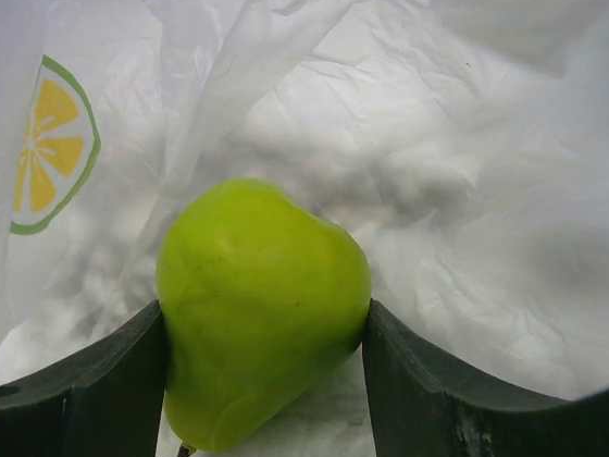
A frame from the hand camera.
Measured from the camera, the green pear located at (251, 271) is 119 mm away.
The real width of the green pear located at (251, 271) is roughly 60 mm.
